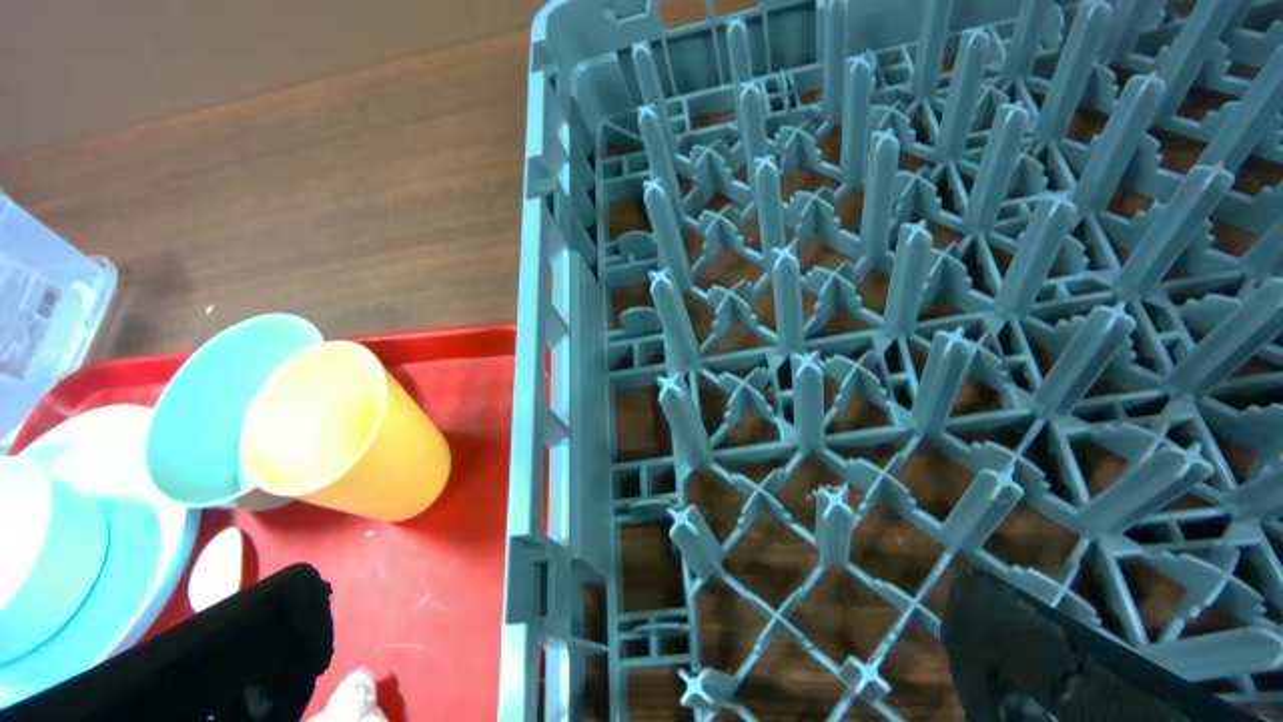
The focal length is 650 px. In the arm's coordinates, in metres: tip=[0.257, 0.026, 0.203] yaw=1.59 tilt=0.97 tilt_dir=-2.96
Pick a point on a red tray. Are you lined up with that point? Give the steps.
Red tray: pixel (411, 572)
Going straight down, the gripper lands at: (750, 685)
Offset right in the image ≈ -0.173 m
Offset up in the image ≈ 0.055 m
Image right, in the arm's axes = (cos(yaw), sin(yaw)) = (cos(1.59), sin(1.59)) = (-0.019, 1.000)
Image up, in the arm's axes = (-sin(yaw), cos(yaw)) = (-1.000, -0.019)
Move = offset right · image right + offset up · image up = -0.173 · (-0.019, 1.000) + 0.055 · (-1.000, -0.019) = (-0.052, -0.174) m
Goal = tip + move = (0.257, 0.026) + (-0.052, -0.174) = (0.205, -0.148) m
Length of the move = √((-0.052)² + (-0.174)²) = 0.182 m
Lined up (within 0.02 m)? 0.182 ≥ 0.02, so no
